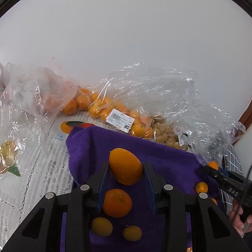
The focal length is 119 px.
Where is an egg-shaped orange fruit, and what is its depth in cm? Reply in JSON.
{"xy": [126, 166], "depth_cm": 11.1}
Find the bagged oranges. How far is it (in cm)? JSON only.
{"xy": [104, 110], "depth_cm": 27.2}
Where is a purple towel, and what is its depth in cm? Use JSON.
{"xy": [167, 161], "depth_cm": 25.6}
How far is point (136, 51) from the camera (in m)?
0.265
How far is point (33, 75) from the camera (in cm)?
15.0
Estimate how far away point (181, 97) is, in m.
0.302
